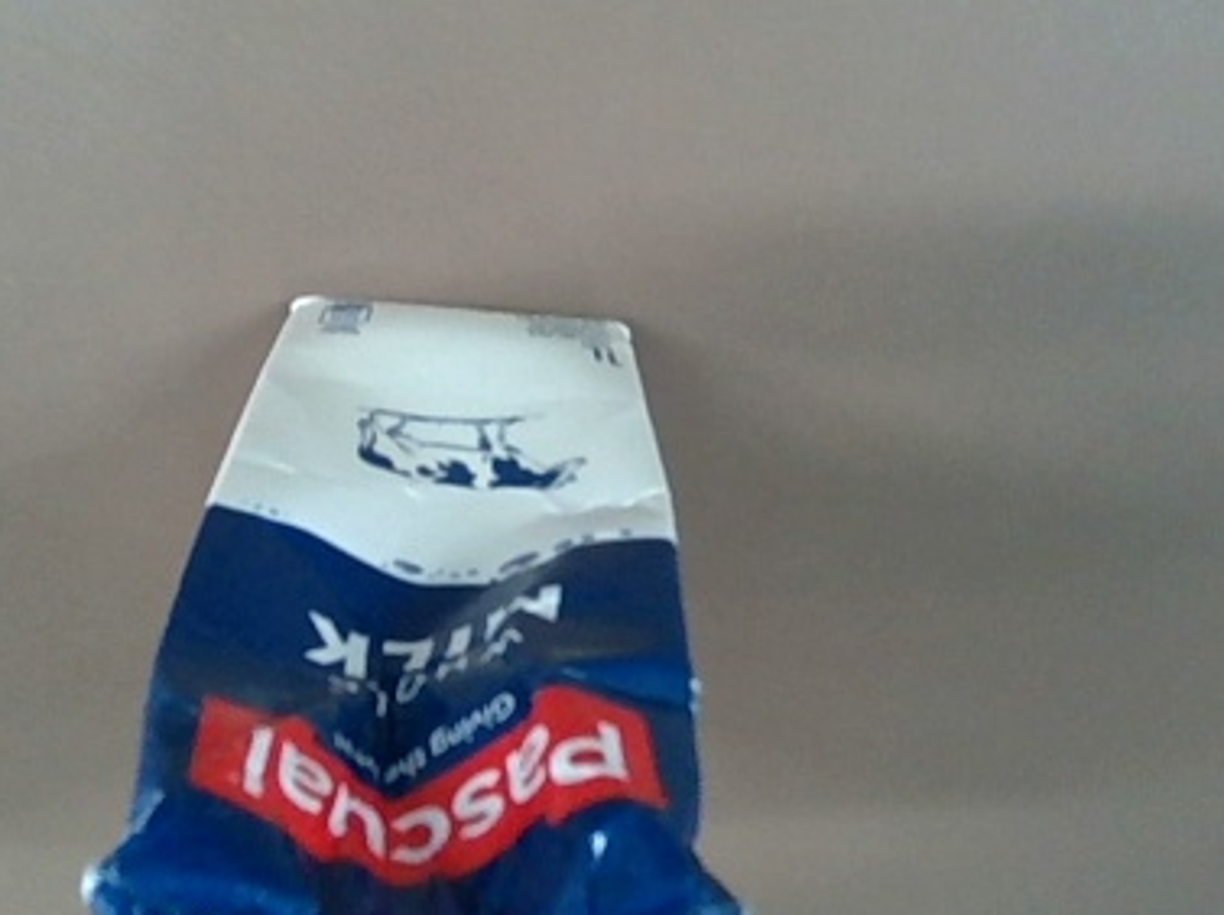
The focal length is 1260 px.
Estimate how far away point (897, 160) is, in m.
0.278
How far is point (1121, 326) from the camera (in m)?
0.291
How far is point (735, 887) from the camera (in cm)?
33.6
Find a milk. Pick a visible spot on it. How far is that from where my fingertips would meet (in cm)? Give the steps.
Where the fingertips would meet: at (428, 897), depth: about 16.4 cm
Milk: at (423, 731), depth: about 14.9 cm
Forward = object depth - fingertip depth = 14.9 - 16.4 = -1.5 cm
Right of the fingertips: about 0.0 cm
Down from the fingertips: about -2.5 cm
Straight-line distance = sqrt(forward^2 + right^2 + down^2) = sqrt((-1.5)^2 + 0.0^2 + (-2.5)^2) = 2.9 cm
